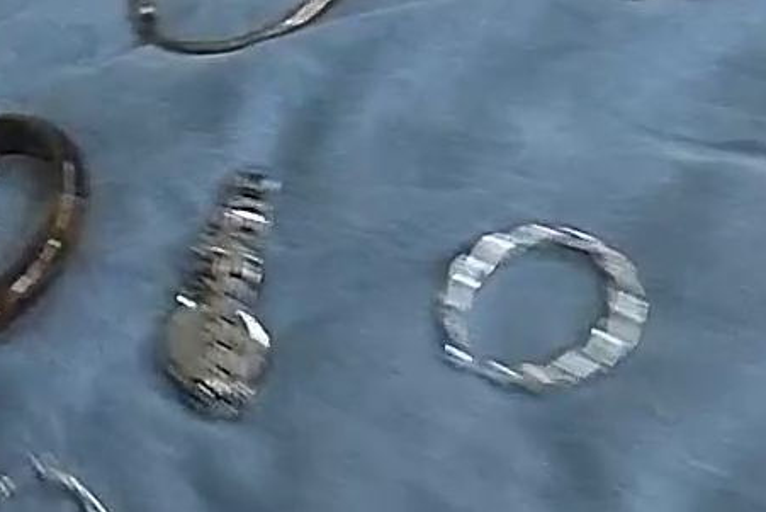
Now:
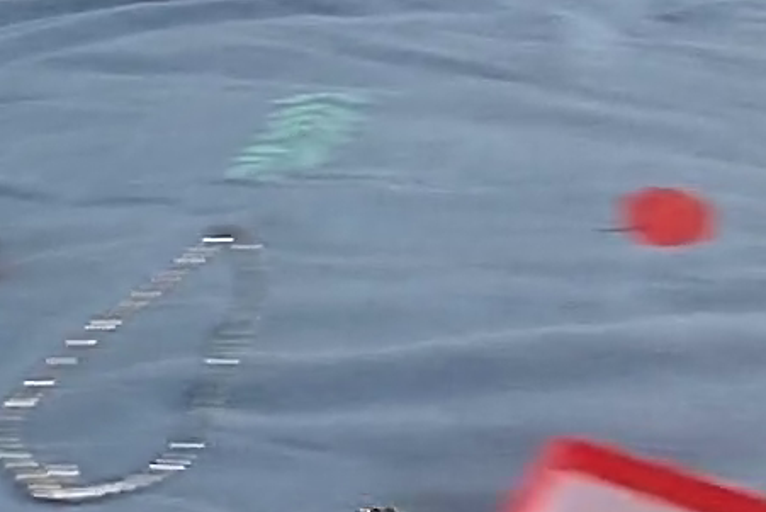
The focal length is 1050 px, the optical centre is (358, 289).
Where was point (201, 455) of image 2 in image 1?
out of view
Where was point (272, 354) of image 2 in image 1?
out of view
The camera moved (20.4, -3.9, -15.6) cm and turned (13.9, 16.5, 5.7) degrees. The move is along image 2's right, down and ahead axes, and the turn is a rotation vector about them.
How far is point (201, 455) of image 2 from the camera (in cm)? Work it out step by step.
Match in image 1: out of view, so can't triangulate
Depth ≈ 38.7 cm
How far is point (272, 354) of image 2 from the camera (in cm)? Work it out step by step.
Match in image 1: out of view, so can't triangulate
Depth ≈ 42.7 cm
